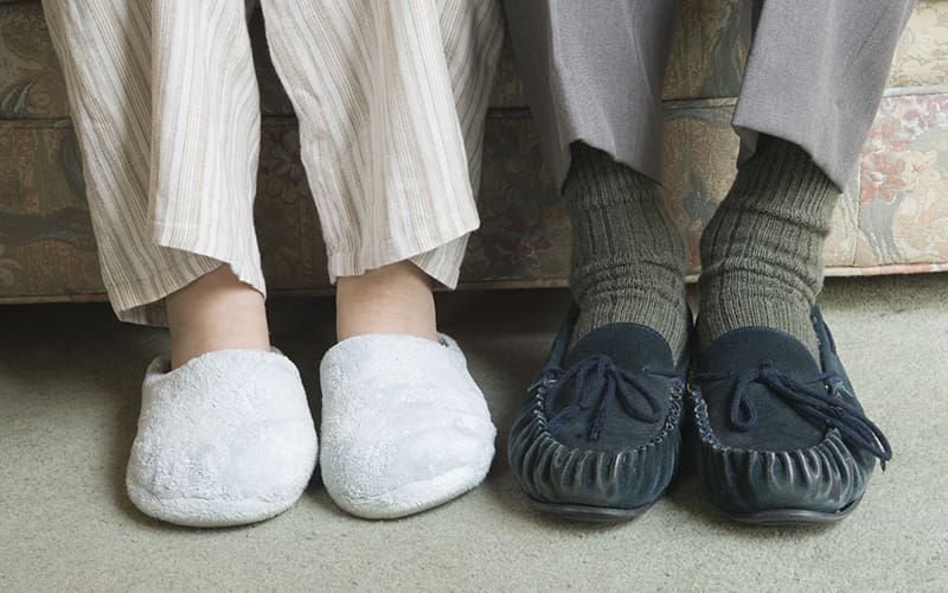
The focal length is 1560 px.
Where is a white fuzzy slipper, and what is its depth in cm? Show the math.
Position in the image: (221, 440)
Endpoints: (130, 497), (303, 390)
Size in the image = √((303 - 130)² + (497 - 390)²) = 203 px
Physical size ≈ 11.5 cm
Distance = focal length × physical size / size in the image = 1560 × 11.5 / 203 = 88.4 cm
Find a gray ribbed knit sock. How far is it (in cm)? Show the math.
Position in the image: (767, 247)
Endpoints: (745, 325), (795, 145)
Size in the image = √((795 - 745)² + (325 - 145)²) = 187 px
Physical size ≈ 11.3 cm
Distance = focal length × physical size / size in the image = 1560 × 11.3 / 187 = 94.3 cm
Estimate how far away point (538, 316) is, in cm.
119.0
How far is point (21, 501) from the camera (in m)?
0.924
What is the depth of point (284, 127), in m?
1.096
